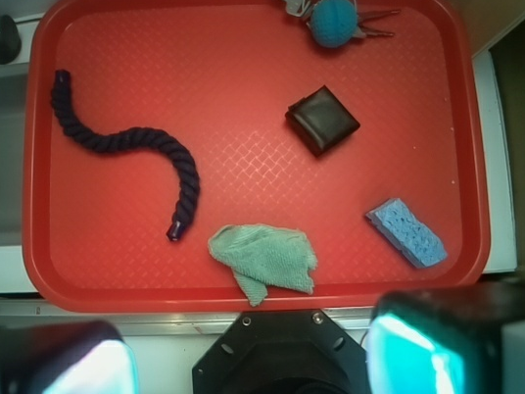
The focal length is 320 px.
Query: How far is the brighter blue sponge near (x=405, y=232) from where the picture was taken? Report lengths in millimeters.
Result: About 266 mm.
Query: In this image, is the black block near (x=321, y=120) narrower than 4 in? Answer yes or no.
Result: Yes.
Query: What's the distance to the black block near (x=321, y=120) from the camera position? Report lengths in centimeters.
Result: About 26.5 cm.
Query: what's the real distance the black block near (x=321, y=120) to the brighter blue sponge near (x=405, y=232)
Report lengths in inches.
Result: About 4.6 in.
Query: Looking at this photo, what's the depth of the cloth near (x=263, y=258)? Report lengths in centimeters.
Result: About 25.4 cm.
